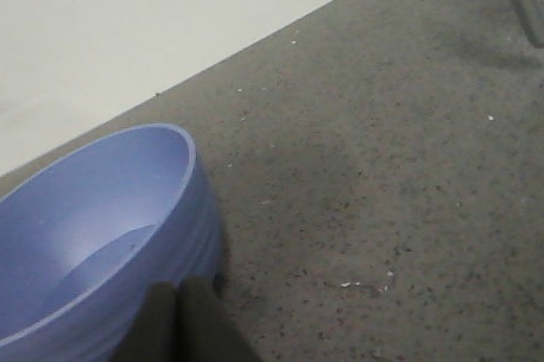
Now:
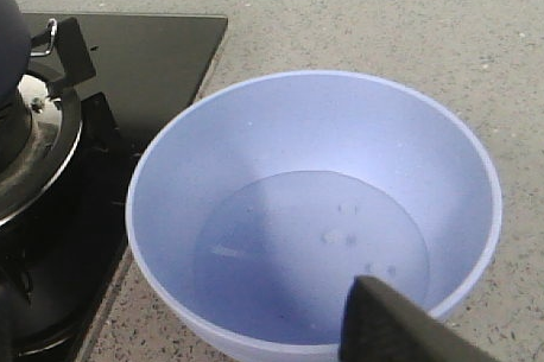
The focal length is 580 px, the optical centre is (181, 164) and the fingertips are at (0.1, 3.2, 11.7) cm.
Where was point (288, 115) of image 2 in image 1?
[71, 201]
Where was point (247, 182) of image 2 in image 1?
[66, 273]
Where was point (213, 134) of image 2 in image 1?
[10, 243]
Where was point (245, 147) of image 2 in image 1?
[48, 245]
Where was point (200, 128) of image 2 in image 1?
out of view
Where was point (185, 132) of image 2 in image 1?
out of view
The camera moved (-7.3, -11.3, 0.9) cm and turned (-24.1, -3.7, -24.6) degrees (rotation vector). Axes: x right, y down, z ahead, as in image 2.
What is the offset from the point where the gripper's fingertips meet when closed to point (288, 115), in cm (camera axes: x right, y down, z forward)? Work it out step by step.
In image 1: (71, 201)
Lens distortion: small
Corrected for the turn = (71, 201) rotated by (24.1, 3.7, 24.6) degrees = (151, -90)
Shift in y = -90 - 115 = -205 px
Pixels from centre = -90 - 164 = -254 px
Depth = (focal length * move down - pixels from centre * move ahead) / shift = (580 * (-11.3) - (-254) * 0.9) / (-205) = (-6554 - (-228.6)) / (-205) = -6325.4 / (-205) = 30.9 cm
Right of the camera = (x - centre x) * depth / focal length = (288 - 181) * 30.9 / 580 = 5.7 cm
Down from the camera = (y - centre y) * depth / focal length = (115 - 164) * 30.9 / 580 = -2.6 cm
Offset = (right, down, depth) - fingertips = (5.7, -2.6, 30.9) - (0.1, 3.2, 11.7) = (5.6, -5.8, 19.2) cm
Between the fingers? no
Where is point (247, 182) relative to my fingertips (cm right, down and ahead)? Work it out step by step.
In image 1: (66, 273)
Lens distortion: small
Corrected for the turn = (66, 273) rotated by (24.1, 3.7, 24.6) degrees = (119, -19)
Shift in y = -19 - 182 = -201 px
Pixels from centre = -19 - 164 = -183 px
Depth = (focal length * move down - pixels from centre * move ahead) / shift = (580 * (-11.3) - (-183) * 0.9) / (-201) = (-6554 - (-164.7)) / (-201) = -6389.3 / (-201) = 31.8 cm
Right of the camera = (x - centre x) * depth / focal length = (247 - 181) * 31.8 / 580 = 3.6 cm
Down from the camera = (y - centre y) * depth / focal length = (182 - 164) * 31.8 / 580 = 1.0 cm
Offset = (right, down, depth) - fingertips = (3.6, 1.0, 31.8) - (0.1, 3.2, 11.7) = (3.5, -2.2, 20.1) cm
Between the fingers? no
